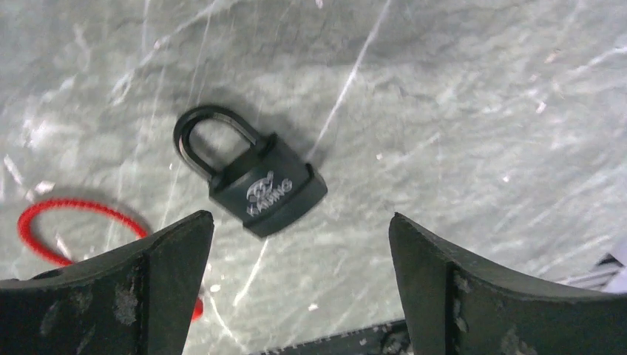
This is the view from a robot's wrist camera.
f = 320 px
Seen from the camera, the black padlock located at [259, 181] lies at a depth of 17.8 cm.
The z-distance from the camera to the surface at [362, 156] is 22.0 cm.
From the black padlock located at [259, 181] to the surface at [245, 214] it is 2.6 cm.
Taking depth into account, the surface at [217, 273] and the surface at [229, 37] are 18.0 cm apart.
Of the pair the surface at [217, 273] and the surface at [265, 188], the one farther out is the surface at [217, 273].
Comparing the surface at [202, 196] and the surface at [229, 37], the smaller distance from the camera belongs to the surface at [229, 37].
